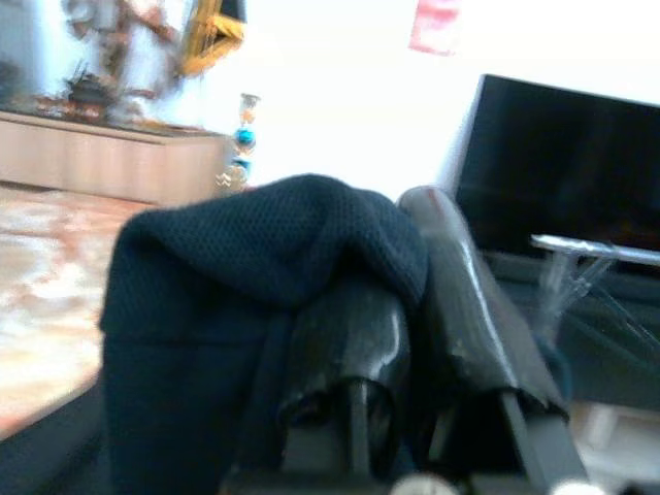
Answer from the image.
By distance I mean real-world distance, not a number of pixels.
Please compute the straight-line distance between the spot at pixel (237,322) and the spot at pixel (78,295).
483 millimeters
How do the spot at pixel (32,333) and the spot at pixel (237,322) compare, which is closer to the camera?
the spot at pixel (237,322)
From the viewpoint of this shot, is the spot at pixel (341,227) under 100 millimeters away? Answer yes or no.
yes
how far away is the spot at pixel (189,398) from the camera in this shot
75 millimeters
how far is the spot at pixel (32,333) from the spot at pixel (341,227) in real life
431 millimeters
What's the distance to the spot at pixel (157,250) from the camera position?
70 millimeters
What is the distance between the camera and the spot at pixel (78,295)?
471 millimeters
